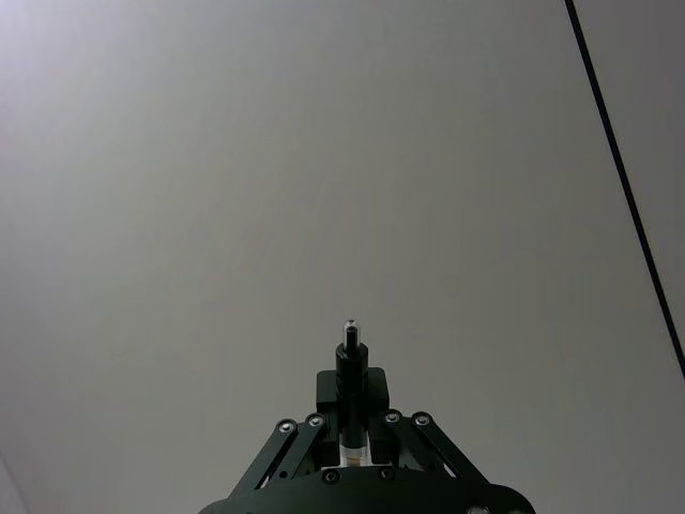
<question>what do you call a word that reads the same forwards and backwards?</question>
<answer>it's called a palindrome.</answer>
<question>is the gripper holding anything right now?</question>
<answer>yes, it's holding a slim black pen-like object with clear ends.</answer>
<question>Less than 15 inches between the lens and the spot at pixel (136, 333)?</question>
<answer>no</answer>
<question>Which object, the pen at (350, 369) or the spot at pixel (398, 334), has more distance to the camera?</question>
<answer>the spot at pixel (398, 334)</answer>
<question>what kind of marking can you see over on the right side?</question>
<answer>a thin black slanted line</answer>
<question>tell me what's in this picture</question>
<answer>a black robot gripper holds a slim dark object with clear ends in front of a plain greyish surface with a black line on the right.</answer>
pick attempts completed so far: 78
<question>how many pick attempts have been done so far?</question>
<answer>78 pick attempts have been completed so far.</answer>
